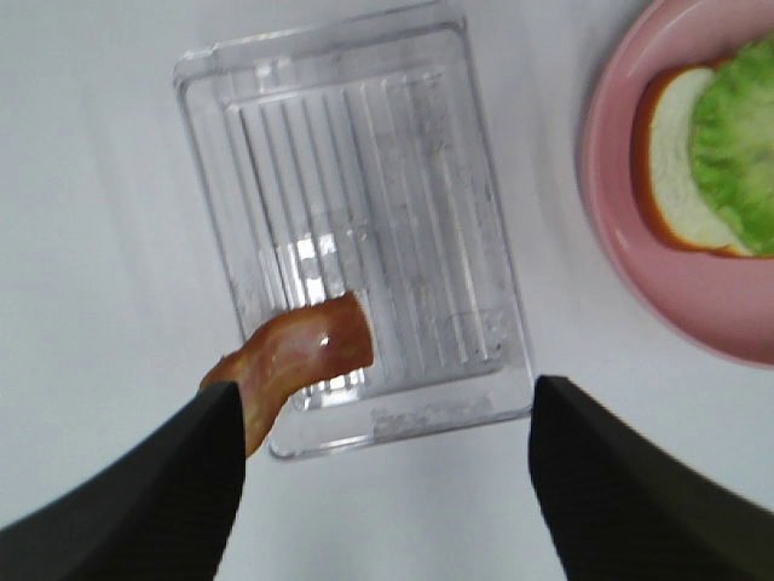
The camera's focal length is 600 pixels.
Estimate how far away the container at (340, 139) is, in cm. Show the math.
Actual size ≈ 21.3 cm
Edge pixels: (315, 27), (395, 439)
Apparent size = √((395 − 315)² + (439 − 27)²) = 420 px
Depth = focal length × actual size ÷ apparent size = 600 × 21.3 ÷ 420 = 30.4 cm
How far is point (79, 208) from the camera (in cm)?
31.8
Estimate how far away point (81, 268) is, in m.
0.320
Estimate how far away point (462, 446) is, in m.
0.332
